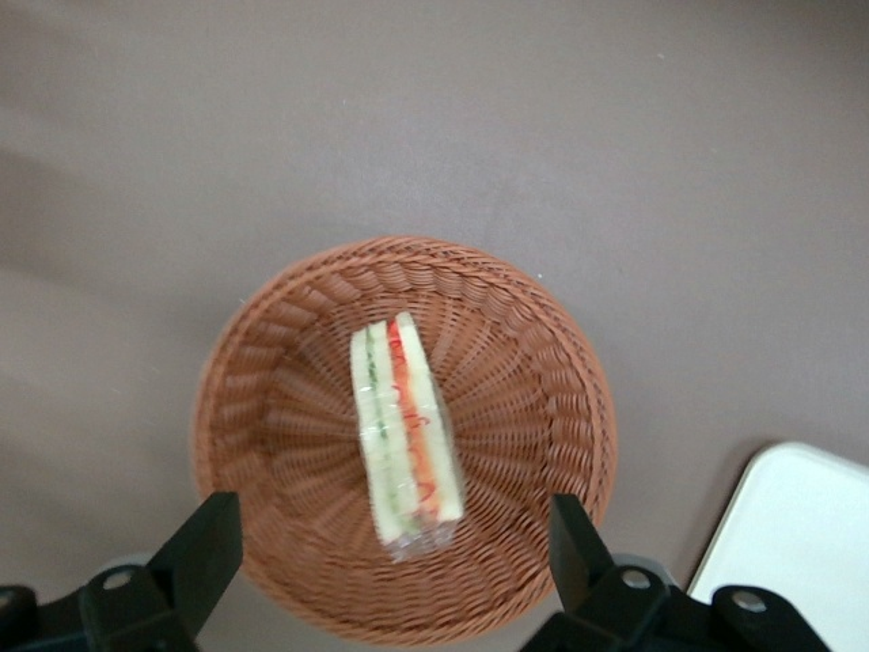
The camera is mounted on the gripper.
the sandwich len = 16 cm
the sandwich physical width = 6 cm
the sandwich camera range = 32 cm
